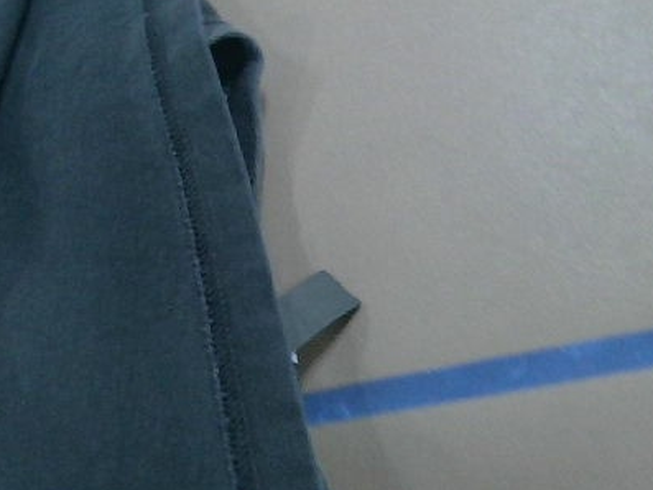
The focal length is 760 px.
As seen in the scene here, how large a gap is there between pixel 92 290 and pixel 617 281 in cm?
14.1

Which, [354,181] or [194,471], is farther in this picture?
[354,181]

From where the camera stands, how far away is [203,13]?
0.259 metres

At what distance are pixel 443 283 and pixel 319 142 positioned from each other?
2.49 inches

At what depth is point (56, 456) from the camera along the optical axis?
0.193 metres

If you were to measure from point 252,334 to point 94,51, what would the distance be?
0.368ft

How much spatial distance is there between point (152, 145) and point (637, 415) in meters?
0.149

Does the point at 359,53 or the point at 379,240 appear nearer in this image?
the point at 379,240

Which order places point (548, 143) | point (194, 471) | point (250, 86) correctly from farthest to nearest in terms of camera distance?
point (250, 86), point (548, 143), point (194, 471)

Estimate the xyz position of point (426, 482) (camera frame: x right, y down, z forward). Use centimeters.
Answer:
(2.6, 6.1, 19.5)

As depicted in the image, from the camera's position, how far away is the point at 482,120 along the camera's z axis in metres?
0.235

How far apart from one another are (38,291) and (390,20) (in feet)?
0.469

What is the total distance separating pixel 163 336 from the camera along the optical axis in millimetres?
199

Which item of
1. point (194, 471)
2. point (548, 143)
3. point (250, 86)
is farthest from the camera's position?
point (250, 86)

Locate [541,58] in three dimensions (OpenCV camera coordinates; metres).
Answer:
(0.064, -0.055, 0.238)

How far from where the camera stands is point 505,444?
19.5 cm

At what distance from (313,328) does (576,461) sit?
77mm

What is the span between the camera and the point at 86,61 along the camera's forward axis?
242 millimetres

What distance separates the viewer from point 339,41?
0.856 ft

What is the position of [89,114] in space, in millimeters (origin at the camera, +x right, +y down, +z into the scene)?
(-73, -40, 232)

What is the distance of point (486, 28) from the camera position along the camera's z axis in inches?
9.75

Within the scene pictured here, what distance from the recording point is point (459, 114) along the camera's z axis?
237mm

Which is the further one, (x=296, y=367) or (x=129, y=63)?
(x=129, y=63)
